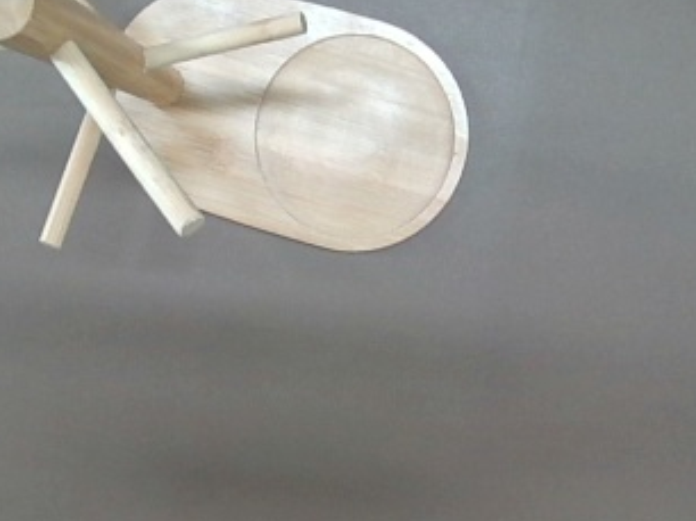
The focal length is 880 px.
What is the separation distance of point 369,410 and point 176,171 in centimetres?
19.0

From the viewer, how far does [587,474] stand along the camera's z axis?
56.7 centimetres

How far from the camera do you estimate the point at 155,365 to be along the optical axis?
55.0 centimetres

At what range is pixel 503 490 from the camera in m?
0.567

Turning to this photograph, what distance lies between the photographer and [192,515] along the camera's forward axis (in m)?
0.563

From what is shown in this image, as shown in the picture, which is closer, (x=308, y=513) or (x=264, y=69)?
(x=264, y=69)

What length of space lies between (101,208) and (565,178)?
0.922ft

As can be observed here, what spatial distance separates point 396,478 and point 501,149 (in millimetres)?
217

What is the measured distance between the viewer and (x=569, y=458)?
566mm

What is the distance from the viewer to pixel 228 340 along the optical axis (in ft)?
1.803

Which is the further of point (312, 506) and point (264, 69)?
point (312, 506)

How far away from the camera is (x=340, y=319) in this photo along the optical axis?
55.0cm

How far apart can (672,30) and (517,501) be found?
0.303 m

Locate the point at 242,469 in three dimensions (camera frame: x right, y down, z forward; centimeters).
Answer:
(-6.9, 13.6, 56.0)

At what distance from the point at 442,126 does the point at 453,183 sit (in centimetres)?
3.4

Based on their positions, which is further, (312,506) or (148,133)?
(312,506)

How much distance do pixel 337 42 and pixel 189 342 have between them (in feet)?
0.658

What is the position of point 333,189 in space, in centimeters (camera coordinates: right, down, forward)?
(-0.9, -4.1, 53.4)

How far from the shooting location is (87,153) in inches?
15.31

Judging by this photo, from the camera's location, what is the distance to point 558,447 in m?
0.565

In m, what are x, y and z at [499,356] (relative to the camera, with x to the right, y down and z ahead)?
(0.095, 0.061, 0.556)
